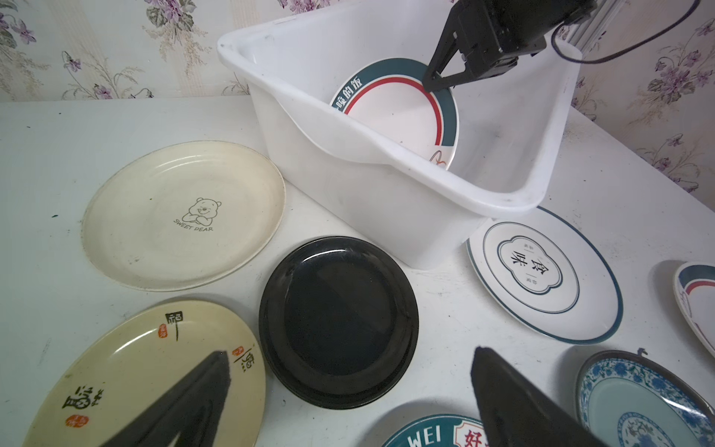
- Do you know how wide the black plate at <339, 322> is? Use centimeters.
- It's about 14.7 centimeters across.
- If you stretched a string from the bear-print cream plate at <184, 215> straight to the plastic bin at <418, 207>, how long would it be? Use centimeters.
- 27.1 centimeters or so.
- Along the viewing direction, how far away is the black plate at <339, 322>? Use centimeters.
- Maybe 24.5 centimeters.
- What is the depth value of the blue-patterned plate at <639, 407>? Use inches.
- 9.2 inches or so.
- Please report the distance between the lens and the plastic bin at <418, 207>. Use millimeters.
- I'd estimate 203 millimeters.
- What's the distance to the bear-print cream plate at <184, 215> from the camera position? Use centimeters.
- Maybe 29.9 centimeters.
